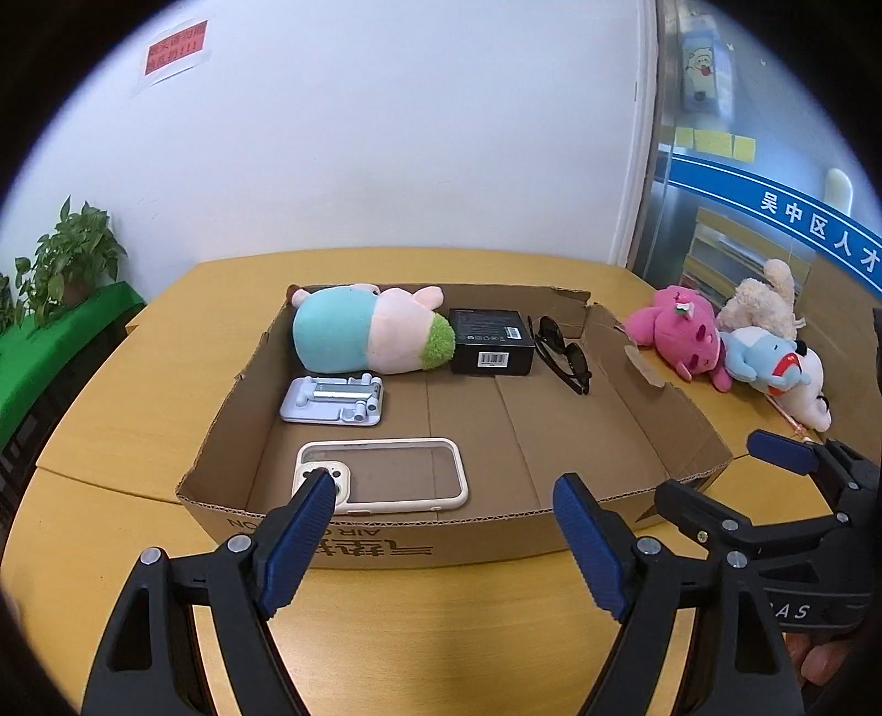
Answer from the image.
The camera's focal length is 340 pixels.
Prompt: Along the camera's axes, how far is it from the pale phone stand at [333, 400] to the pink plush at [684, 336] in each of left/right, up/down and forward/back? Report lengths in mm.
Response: Right: 500 millimeters; up: 91 millimeters; forward: 100 millimeters

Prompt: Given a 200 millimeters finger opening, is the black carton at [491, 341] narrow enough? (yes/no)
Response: Yes

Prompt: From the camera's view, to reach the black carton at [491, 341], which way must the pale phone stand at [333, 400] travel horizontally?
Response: Right

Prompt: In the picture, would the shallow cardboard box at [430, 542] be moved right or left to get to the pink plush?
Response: Right

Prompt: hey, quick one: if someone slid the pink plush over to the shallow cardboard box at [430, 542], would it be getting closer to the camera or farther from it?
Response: Closer

